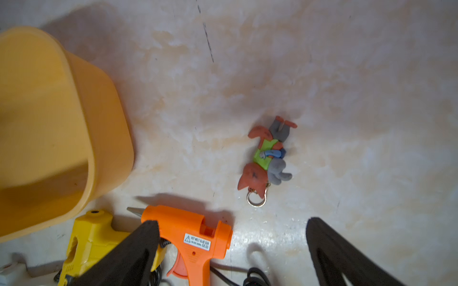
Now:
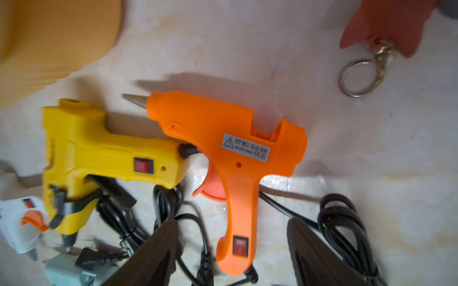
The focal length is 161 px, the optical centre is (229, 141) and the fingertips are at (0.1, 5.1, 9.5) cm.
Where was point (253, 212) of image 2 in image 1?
[204, 285]
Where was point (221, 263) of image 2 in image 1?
out of view
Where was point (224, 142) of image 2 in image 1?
[185, 238]
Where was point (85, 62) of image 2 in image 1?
[107, 190]
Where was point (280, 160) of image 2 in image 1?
[216, 248]
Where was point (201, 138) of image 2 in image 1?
[172, 236]
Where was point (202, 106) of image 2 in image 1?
[173, 218]
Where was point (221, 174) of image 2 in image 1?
[184, 260]
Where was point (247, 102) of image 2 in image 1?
[201, 209]
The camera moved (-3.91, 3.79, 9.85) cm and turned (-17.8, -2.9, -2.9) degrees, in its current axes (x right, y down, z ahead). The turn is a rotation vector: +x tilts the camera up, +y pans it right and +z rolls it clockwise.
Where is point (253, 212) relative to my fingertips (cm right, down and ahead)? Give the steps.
In image 1: (204, 285)
Lens distortion: small
With the camera's turn undone = (204, 285) rotated by (17.8, 2.9, 2.9) degrees = (211, 211)
Disparity in x = 211 - 253 = -42 px
Pixels from centre = 211 - 229 = -18 px
Depth = (focal length × move right - pixels from centre × move ahead) / disparity = (161 × (-3.91) - (-18) × 9.85) / (-42) = (-629.51 - (-177.3)) / (-42) = -452.21 / (-42) = 10.8 cm
Right of the camera ≈ 1.6 cm
Down from the camera ≈ 4.5 cm
From the fingertips = (right, down, depth) - fingertips = (1.6, 4.5, 10.8) - (0.1, 5.1, 9.5) = (1.5, -0.6, 1.3) cm
If I closed now, would that point be between the fingertips? maybe
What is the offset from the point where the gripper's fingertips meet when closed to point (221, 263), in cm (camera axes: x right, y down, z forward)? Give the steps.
In image 1: out of view, so can't triangulate
Estimated depth ≈ 11.8 cm
Right of the camera ≈ -0.6 cm
Down from the camera ≈ 8.4 cm
From the fingertips = (right, down, depth) - fingertips = (-0.6, 8.4, 11.8) - (0.1, 5.1, 9.5) = (-0.7, 3.3, 2.3) cm
If I closed now, would that point be between the fingertips? no
